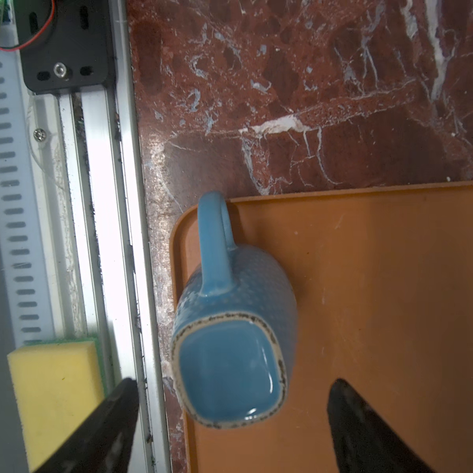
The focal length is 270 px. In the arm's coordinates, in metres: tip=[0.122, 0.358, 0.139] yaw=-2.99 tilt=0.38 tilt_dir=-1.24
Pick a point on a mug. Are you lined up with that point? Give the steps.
Mug: at (235, 326)
Where the gripper would land: (230, 355)
Error right in the picture ~ 0.002 m
Error up in the picture ~ 0.013 m
Picture right, in the arm's axes = (cos(yaw), sin(yaw)) = (cos(-2.99), sin(-2.99)) = (-0.989, -0.151)
Picture up, in the arm's axes = (-sin(yaw), cos(yaw)) = (0.151, -0.989)
Move = error right * picture right + error up * picture up = 0.002 * (-0.989, -0.151) + 0.013 * (0.151, -0.989) = (0.000, -0.013) m
Goal = tip + move = (0.122, 0.358) + (0.000, -0.013) = (0.122, 0.345) m
Length of the move = sqrt(0.000**2 + (-0.013)**2) = 0.013 m
Lined up (within 0.02 m)? 0.013 < 0.02, so yes
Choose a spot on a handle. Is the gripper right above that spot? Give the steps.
Handle: at (214, 225)
Where the gripper would land: (230, 355)
Error right in the picture ~ -0.010 m
Error up in the picture ~ 0.052 m
Picture right, in the arm's axes = (cos(yaw), sin(yaw)) = (cos(-2.99), sin(-2.99)) = (-0.989, -0.151)
Picture up, in the arm's axes = (-sin(yaw), cos(yaw)) = (0.151, -0.989)
Move = error right * picture right + error up * picture up = -0.010 * (-0.989, -0.151) + 0.052 * (0.151, -0.989) = (0.018, -0.050) m
Goal = tip + move = (0.122, 0.358) + (0.018, -0.050) = (0.140, 0.308) m
Length of the move = sqrt(0.018**2 + (-0.050)**2) = 0.053 m
Lined up (within 0.02 m)? 0.053 >= 0.02, so no
